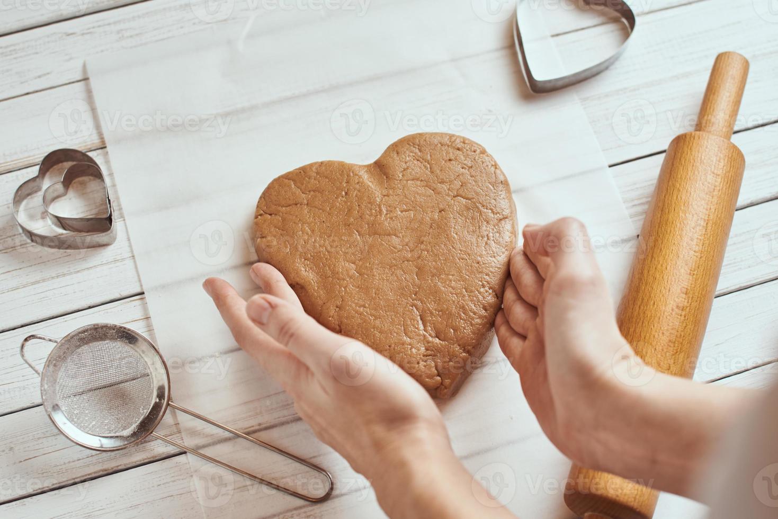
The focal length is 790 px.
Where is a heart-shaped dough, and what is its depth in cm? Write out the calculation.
Position in the image: (398, 250)
Opposite edges: (270, 184), (501, 303)
Apparent size = sqrt((501 - 270)**2 + (303 - 184)**2) = 260 px
Physical size ~ 16.1 cm
Distance = focal length * physical size / apparent size = 790 * 16.1 / 260 = 48.9 cm
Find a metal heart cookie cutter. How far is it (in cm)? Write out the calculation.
Position in the image: (58, 190)
Opposite edges: (46, 155), (84, 247)
Apparent size = sqrt((84 - 46)**2 + (247 - 155)**2) = 100 px
Physical size ~ 6.6 cm
Distance = focal length * physical size / apparent size = 790 * 6.6 / 100 = 52.1 cm
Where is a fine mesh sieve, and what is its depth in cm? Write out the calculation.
Position in the image: (123, 394)
Opposite edges: (23, 347), (331, 494)
Apparent size = sqrt((331 - 23)**2 + (494 - 347)**2) = 341 px
Physical size ~ 21.0 cm
Distance = focal length * physical size / apparent size = 790 * 21.0 / 341 = 48.7 cm
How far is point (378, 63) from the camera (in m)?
0.567
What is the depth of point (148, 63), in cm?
56.0
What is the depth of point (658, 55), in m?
0.586
